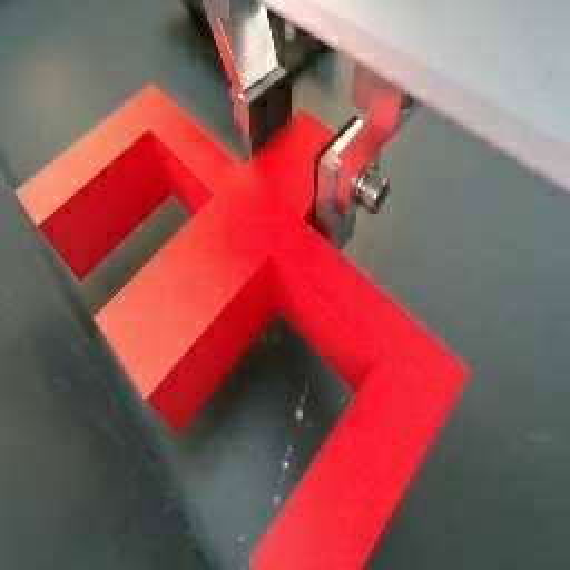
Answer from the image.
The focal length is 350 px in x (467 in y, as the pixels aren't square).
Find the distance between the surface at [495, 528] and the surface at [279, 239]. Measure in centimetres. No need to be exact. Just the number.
12
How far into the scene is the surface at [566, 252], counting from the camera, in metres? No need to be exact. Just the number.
0.19
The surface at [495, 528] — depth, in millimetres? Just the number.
135
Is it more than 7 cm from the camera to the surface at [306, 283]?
Yes.
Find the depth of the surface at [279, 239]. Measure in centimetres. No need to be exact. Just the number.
13
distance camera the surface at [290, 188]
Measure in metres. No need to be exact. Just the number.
0.14
